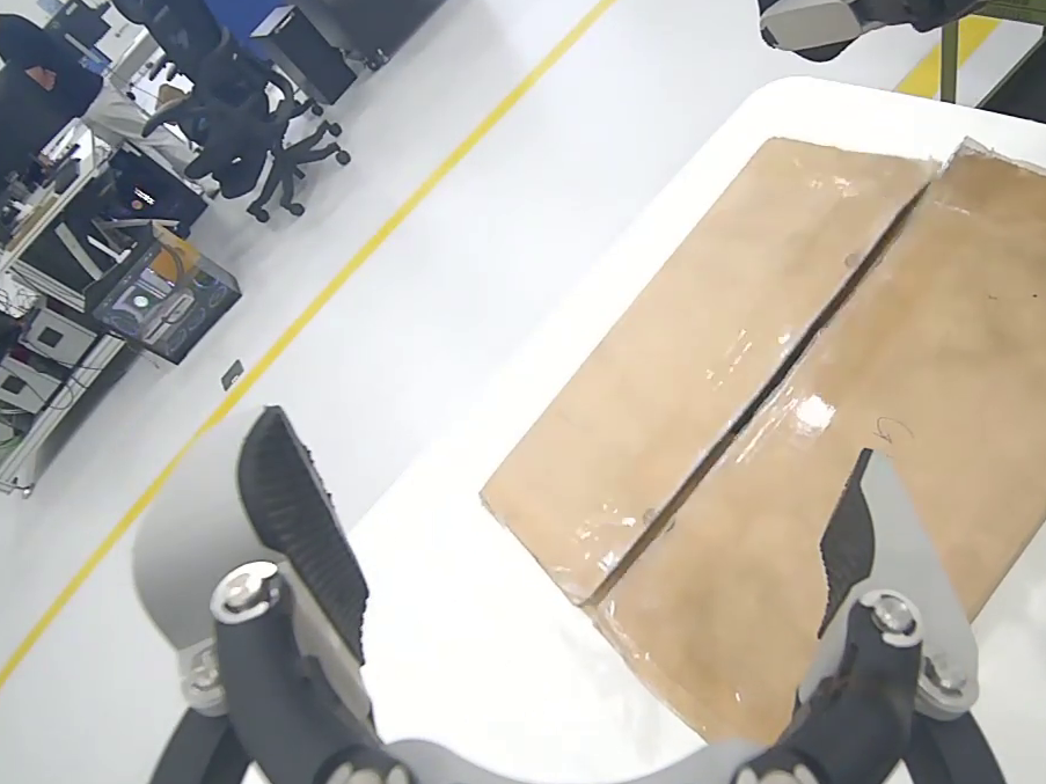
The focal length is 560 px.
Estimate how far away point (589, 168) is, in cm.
177.4
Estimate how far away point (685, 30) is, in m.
1.894
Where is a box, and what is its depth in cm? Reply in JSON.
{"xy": [997, 324], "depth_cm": 24.3}
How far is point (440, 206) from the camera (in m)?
2.106
